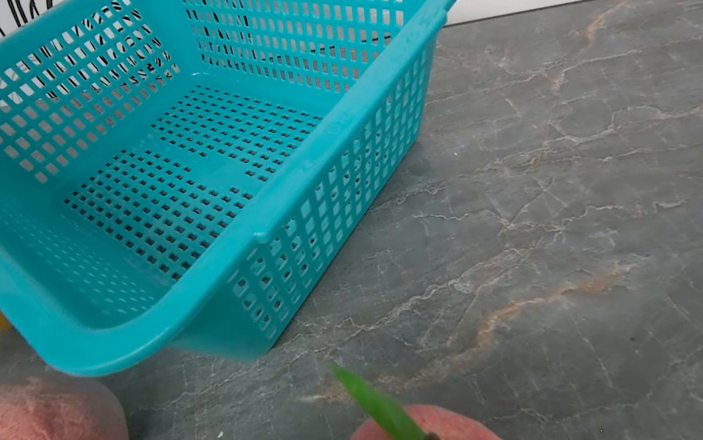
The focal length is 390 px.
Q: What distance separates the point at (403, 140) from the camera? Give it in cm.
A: Roughly 26.3 centimeters.
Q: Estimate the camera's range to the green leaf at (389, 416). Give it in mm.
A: Roughly 118 millimeters from the viewpoint.
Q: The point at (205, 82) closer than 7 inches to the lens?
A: no
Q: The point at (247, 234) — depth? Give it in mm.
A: Somewhere near 134 millimeters.
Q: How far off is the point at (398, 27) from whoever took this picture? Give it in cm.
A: 26.5 centimeters or so.
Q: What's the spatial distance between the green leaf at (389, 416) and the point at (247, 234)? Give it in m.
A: About 0.070 meters, straight-line.
